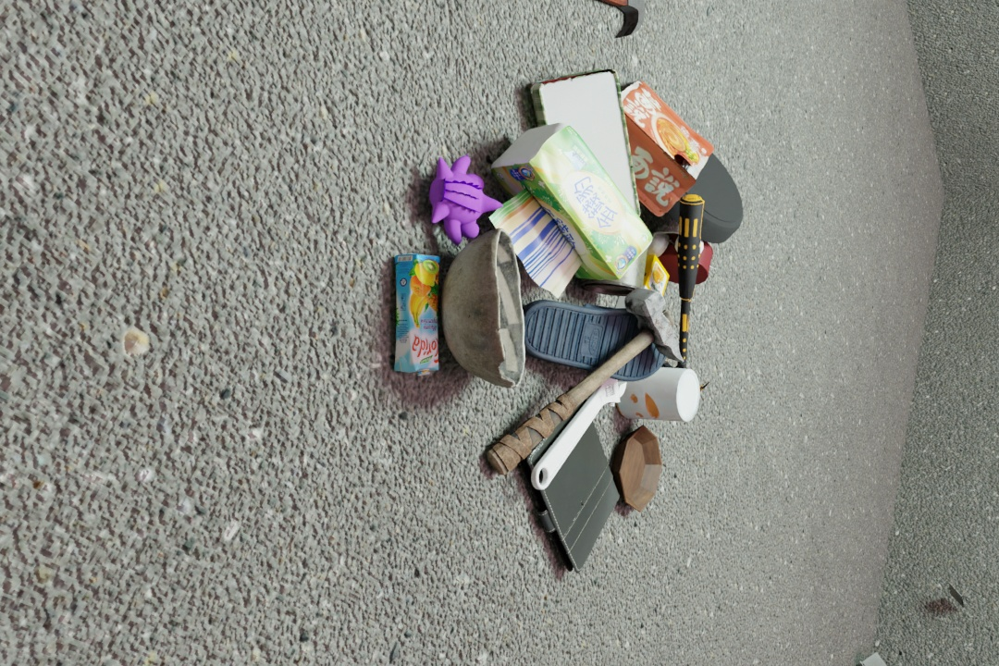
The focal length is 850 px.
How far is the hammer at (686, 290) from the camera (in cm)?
128.7
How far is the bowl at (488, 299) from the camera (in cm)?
94.1
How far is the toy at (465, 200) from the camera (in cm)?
94.2
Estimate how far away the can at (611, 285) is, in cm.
119.2
